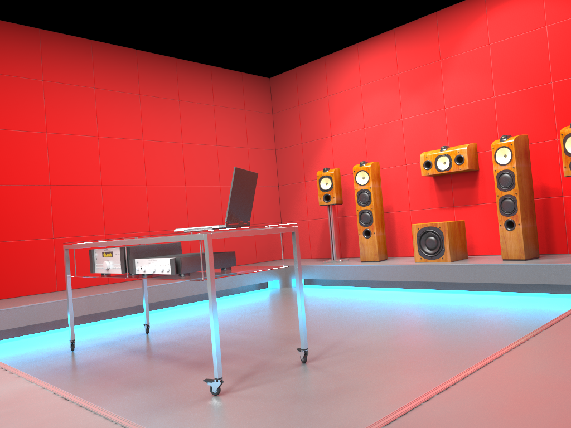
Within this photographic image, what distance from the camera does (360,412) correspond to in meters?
1.75

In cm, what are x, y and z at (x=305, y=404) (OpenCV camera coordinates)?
(8, 72, 187)

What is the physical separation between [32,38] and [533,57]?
15.1ft

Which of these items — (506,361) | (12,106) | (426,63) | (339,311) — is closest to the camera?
(506,361)

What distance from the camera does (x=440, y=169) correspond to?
482 centimetres

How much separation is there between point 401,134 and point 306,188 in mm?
1516

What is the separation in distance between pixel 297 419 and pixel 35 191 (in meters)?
3.79

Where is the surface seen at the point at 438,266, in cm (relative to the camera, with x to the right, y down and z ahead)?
(132, 46, 428)

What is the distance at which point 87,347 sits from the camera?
3.22 metres

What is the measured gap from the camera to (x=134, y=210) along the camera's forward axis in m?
5.24

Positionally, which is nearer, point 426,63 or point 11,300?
point 11,300

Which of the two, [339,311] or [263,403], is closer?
[263,403]

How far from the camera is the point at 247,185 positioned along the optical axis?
251cm

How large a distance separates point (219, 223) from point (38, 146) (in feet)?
7.19

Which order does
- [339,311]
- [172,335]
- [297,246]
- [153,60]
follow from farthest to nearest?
1. [153,60]
2. [339,311]
3. [172,335]
4. [297,246]

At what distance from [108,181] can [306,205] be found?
250cm

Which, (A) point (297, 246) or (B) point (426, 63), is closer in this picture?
(A) point (297, 246)

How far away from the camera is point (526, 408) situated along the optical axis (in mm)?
1046

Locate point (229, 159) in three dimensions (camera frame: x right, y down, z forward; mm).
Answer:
(-703, -682, 6204)

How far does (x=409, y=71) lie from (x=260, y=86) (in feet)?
7.15

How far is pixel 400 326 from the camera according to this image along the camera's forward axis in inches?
121

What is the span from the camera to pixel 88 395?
2198 mm

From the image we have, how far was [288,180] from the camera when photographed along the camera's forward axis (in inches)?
261
